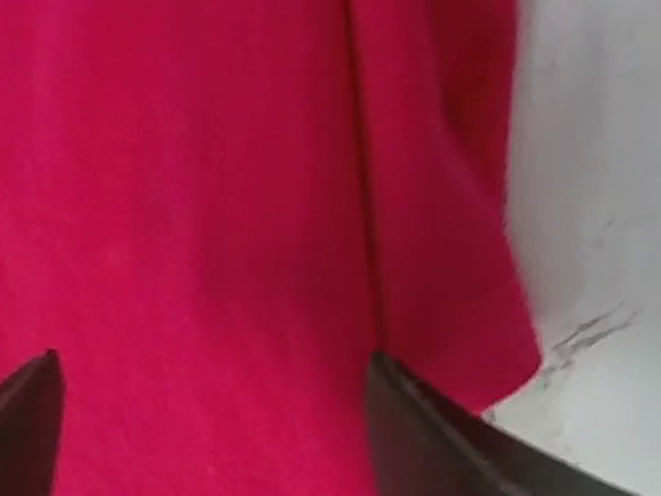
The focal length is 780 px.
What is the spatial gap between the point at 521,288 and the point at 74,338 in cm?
11.1

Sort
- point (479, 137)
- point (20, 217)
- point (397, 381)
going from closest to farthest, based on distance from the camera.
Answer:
point (397, 381) < point (479, 137) < point (20, 217)

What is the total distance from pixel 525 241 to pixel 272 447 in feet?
0.240

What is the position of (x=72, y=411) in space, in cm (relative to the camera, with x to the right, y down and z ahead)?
(-7.0, 4.5, 20.3)

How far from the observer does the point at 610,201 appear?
0.156 meters

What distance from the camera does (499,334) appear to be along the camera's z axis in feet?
0.529

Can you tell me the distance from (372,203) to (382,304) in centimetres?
2.1

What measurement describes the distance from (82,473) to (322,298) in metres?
0.096

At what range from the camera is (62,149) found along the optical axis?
0.179m

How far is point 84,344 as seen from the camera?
195 mm

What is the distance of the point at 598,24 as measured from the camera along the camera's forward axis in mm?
147

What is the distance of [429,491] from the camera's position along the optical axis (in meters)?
0.108

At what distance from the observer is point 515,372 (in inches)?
6.53

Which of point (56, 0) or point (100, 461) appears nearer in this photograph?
point (56, 0)

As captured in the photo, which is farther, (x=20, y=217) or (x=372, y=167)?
(x=20, y=217)

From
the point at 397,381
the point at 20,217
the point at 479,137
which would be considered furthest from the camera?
the point at 20,217

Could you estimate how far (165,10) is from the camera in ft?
0.521

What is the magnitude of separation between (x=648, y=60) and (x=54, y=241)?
0.447ft

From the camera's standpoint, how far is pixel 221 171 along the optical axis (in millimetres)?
163

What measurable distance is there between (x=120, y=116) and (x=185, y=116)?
0.017 meters

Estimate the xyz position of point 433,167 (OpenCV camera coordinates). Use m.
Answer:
(0.019, -0.015, 0.149)

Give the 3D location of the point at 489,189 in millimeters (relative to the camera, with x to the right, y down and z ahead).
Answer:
(31, -11, 159)

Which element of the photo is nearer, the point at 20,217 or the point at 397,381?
the point at 397,381
